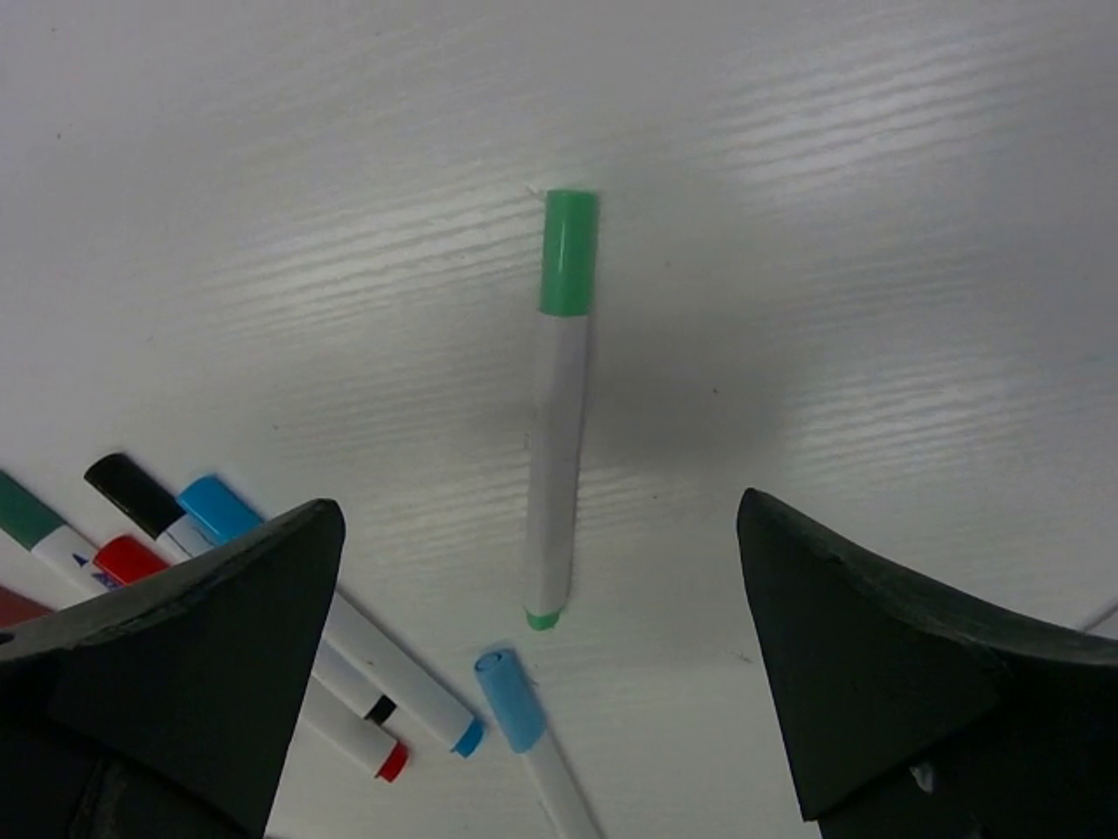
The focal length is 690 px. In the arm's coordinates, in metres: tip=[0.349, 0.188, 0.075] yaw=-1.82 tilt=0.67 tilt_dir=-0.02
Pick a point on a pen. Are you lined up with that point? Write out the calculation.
Pen: pixel (559, 437)
Where the gripper would land if it went straight down: (573, 457)
Gap right in the image ~ -0.003 m
Gap up in the image ~ 0.005 m
Image right, in the arm's axes = (cos(yaw), sin(yaw)) = (cos(-1.82), sin(-1.82)) = (-0.247, -0.969)
Image up, in the arm's axes = (-sin(yaw), cos(yaw)) = (0.969, -0.247)
Move = gap right * image right + gap up * image up = -0.003 * (-0.247, -0.969) + 0.005 * (0.969, -0.247) = (0.006, 0.002) m
Goal = tip + move = (0.349, 0.188) + (0.006, 0.002) = (0.355, 0.190) m
Distance to move = sqrt(0.006**2 + 0.002**2) = 0.006 m
Lined up (within 0.02 m)? 0.006 < 0.02, so yes
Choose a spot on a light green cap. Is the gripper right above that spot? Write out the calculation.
Light green cap: pixel (568, 254)
Where the gripper would land if it went straight down: (573, 457)
Gap right in the image ~ 0.000 m
Gap up in the image ~ 0.055 m
Image right, in the arm's axes = (cos(yaw), sin(yaw)) = (cos(-1.82), sin(-1.82)) = (-0.247, -0.969)
Image up, in the arm's axes = (-sin(yaw), cos(yaw)) = (0.969, -0.247)
Move = gap right * image right + gap up * image up = 0.000 * (-0.247, -0.969) + 0.055 * (0.969, -0.247) = (0.053, -0.014) m
Goal = tip + move = (0.349, 0.188) + (0.053, -0.014) = (0.402, 0.174) m
Distance to move = sqrt(0.053**2 + (-0.014)**2) = 0.055 m
Lined up (within 0.02 m)? 0.055 >= 0.02, so no
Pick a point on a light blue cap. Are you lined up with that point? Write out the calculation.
Light blue cap: pixel (509, 696)
Where the gripper would land if it went straight down: (573, 457)
Gap right in the image ~ -0.021 m
Gap up in the image ~ -0.079 m
Image right, in the arm's axes = (cos(yaw), sin(yaw)) = (cos(-1.82), sin(-1.82)) = (-0.247, -0.969)
Image up, in the arm's axes = (-sin(yaw), cos(yaw)) = (0.969, -0.247)
Move = gap right * image right + gap up * image up = -0.021 * (-0.247, -0.969) + (-0.079) * (0.969, -0.247) = (-0.071, 0.040) m
Goal = tip + move = (0.349, 0.188) + (-0.071, 0.040) = (0.278, 0.228) m
Distance to move = sqrt((-0.071)**2 + 0.040**2) = 0.081 m
Lined up (within 0.02 m)? 0.081 >= 0.02, so no
